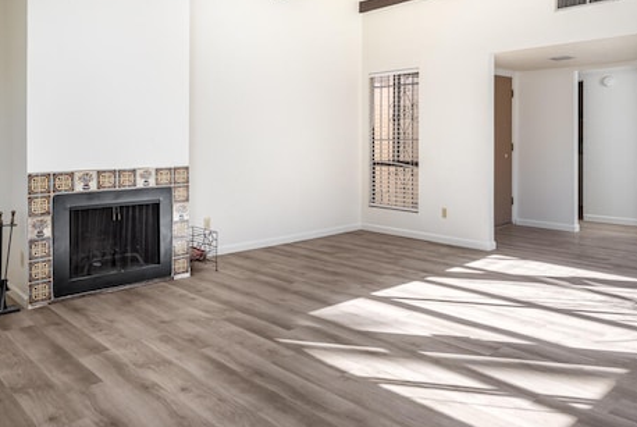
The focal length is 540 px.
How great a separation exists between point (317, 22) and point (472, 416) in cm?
520

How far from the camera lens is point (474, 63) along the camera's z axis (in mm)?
5817

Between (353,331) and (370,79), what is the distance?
4.40 m

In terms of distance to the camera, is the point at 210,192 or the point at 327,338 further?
the point at 210,192

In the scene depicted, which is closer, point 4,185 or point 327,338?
point 327,338

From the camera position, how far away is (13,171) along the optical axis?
414cm

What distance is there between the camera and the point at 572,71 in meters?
7.02

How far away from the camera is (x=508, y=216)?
7.84 m

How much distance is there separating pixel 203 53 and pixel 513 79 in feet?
15.0

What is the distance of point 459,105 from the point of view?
6.01 metres

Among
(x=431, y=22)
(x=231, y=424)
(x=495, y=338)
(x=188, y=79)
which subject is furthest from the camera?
(x=431, y=22)

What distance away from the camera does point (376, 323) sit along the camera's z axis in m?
3.52

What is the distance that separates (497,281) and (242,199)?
2717 millimetres

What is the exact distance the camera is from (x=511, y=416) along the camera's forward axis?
90.9 inches

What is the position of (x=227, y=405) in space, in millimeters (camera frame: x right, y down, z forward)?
(-403, 850, 2425)

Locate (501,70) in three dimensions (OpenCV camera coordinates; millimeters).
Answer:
(2528, -1981, 7419)

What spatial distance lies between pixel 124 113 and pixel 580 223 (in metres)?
6.57

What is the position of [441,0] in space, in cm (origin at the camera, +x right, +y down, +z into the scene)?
(138, -239, 603)

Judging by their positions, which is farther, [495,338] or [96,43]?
[96,43]

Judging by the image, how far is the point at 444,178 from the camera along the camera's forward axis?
20.5 ft

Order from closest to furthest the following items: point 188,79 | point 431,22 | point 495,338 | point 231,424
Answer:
point 231,424 < point 495,338 < point 188,79 < point 431,22

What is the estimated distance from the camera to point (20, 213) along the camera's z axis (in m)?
4.00

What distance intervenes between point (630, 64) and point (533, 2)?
205 cm
